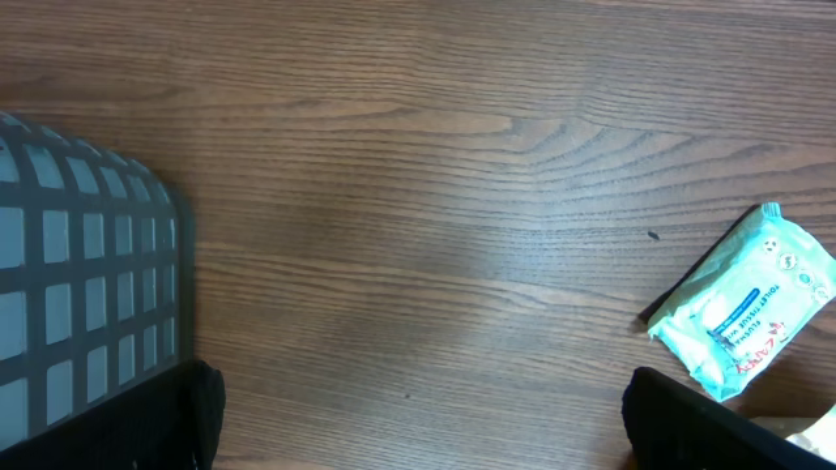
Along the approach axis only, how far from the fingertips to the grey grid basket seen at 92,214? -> 5.0 in
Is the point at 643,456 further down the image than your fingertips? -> Yes
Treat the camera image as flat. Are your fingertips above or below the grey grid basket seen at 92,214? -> Below
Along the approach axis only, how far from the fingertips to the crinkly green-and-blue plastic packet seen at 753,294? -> 6.5 in
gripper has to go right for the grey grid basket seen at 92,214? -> No
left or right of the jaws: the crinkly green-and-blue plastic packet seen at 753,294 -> Right
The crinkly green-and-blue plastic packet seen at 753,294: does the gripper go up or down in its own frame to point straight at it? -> Down
